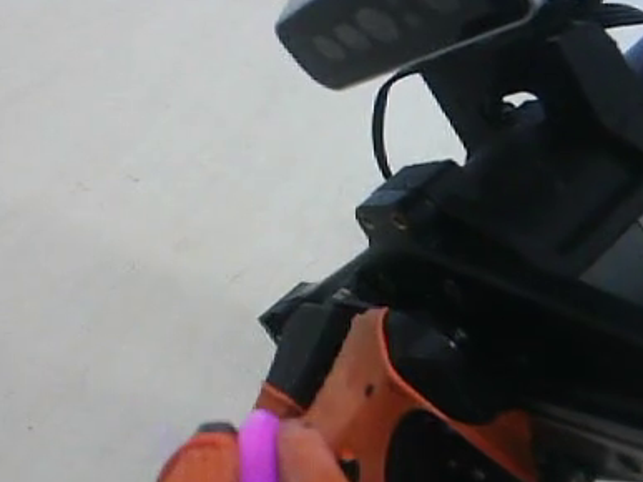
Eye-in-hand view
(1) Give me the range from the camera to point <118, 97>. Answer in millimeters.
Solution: 560
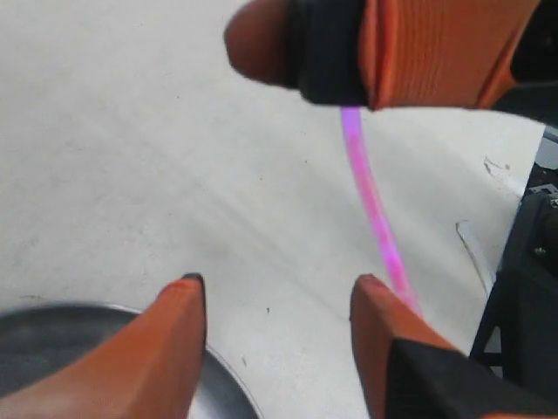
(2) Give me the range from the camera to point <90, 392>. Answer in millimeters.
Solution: 63
